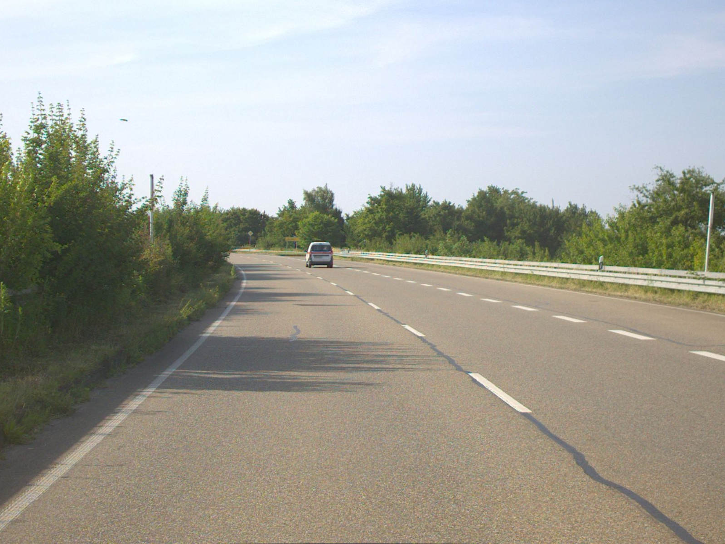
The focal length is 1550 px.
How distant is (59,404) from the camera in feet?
45.2

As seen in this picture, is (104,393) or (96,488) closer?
(96,488)

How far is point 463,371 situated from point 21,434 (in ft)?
25.4

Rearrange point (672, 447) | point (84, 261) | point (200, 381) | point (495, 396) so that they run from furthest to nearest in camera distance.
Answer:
1. point (84, 261)
2. point (200, 381)
3. point (495, 396)
4. point (672, 447)

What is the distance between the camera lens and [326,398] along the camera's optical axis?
15.4 metres

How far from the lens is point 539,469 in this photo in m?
10.5

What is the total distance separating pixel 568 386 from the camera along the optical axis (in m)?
16.8

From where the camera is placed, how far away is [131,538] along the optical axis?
26.4 ft

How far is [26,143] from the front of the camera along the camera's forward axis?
18414 mm

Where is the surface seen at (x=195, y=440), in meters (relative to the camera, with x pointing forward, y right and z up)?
(12.22, -1.31, -1.32)

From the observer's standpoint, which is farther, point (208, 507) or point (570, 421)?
point (570, 421)

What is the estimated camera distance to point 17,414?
12.3m

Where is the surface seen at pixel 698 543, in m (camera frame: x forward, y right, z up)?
(8.01, 1.72, -1.39)

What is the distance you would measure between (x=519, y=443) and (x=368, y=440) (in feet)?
3.82

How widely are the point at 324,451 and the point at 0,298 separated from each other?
17.7 ft

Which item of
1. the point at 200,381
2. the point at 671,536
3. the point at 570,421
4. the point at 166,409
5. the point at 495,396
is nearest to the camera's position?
the point at 671,536

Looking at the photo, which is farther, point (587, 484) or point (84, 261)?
point (84, 261)

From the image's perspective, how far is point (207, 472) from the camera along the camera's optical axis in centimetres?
1047

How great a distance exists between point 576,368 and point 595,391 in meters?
2.96

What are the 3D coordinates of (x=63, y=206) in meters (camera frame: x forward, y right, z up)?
(20.19, -3.91, 0.84)

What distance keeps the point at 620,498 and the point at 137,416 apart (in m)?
5.64

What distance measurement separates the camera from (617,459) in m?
11.2

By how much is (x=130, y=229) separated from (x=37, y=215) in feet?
14.0
